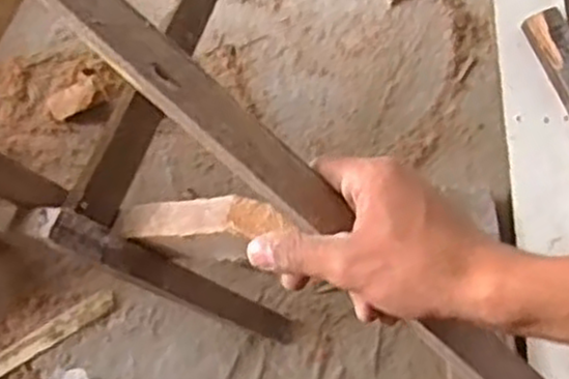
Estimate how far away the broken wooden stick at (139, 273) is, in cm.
55.1
